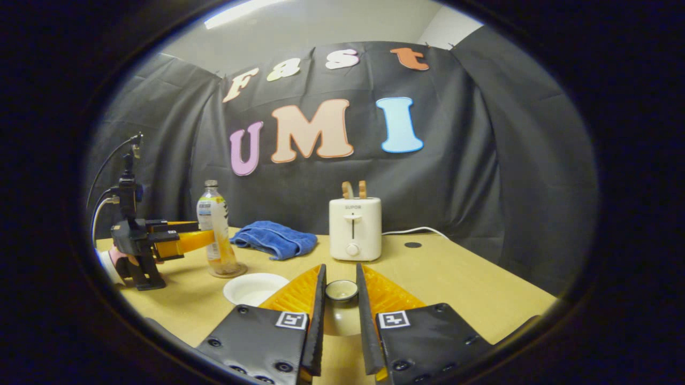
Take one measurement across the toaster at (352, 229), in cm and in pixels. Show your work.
Physical size ≈ 13.0 cm
Endpoints: (329, 229), (381, 229)
Size in the image = 381 - 329 = 52 px
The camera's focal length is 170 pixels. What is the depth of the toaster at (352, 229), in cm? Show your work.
Distance = focal length × physical size / size in the image = 170 × 13.0 / 52 = 42.5 cm
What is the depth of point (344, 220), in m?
0.410
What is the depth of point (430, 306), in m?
0.063
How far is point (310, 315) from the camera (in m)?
0.069
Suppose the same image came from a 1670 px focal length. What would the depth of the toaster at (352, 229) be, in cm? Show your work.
Distance = focal length × physical size / size in the image = 1670 × 13.0 / 52 = 417.5 cm
